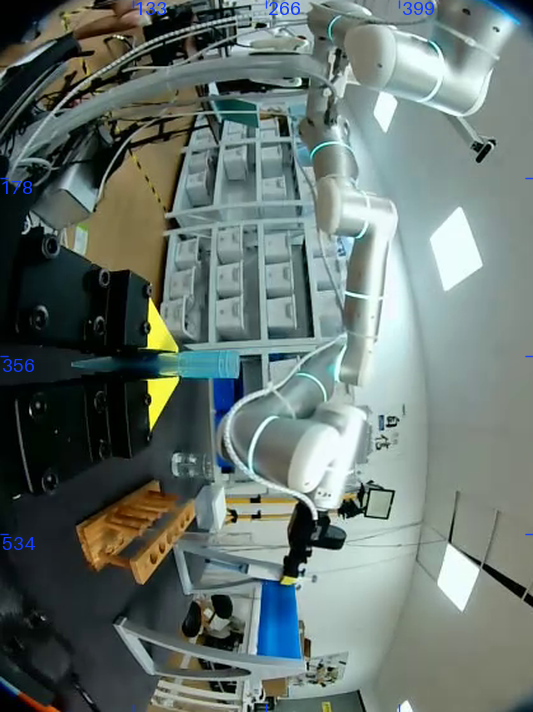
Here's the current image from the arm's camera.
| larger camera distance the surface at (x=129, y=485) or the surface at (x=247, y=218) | the surface at (x=247, y=218) |
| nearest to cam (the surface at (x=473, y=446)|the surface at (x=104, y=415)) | the surface at (x=104, y=415) |
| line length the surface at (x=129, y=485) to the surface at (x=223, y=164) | 316cm |
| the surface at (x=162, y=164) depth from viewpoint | 203cm |
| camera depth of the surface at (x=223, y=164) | 244cm |
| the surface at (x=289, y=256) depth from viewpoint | 227cm |
